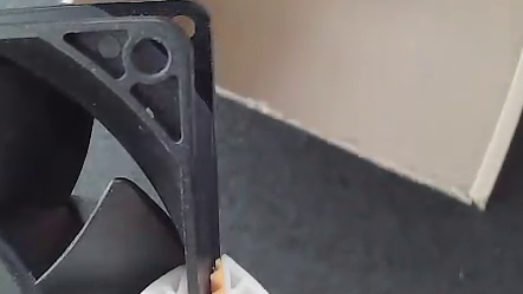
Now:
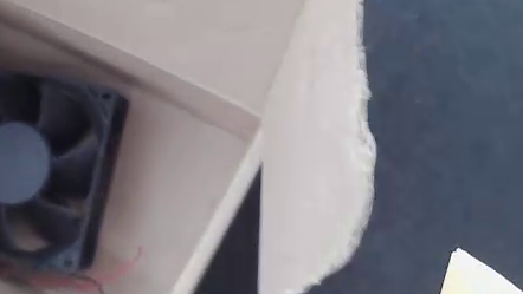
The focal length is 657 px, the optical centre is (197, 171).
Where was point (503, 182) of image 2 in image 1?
out of view
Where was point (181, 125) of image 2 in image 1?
out of view
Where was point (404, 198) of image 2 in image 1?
out of view
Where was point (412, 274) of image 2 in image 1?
out of view
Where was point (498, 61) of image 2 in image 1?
out of view
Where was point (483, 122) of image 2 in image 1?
out of view
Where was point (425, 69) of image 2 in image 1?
out of view
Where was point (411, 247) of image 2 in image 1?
out of view
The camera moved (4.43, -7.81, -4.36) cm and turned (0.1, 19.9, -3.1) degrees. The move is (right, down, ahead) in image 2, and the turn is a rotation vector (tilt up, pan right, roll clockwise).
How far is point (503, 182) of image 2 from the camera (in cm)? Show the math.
Same point in image 1: out of view, so can't triangulate
Estimated depth ≈ 32.2 cm
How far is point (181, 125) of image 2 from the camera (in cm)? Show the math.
Same point in image 1: out of view, so can't triangulate
Estimated depth ≈ 33.3 cm
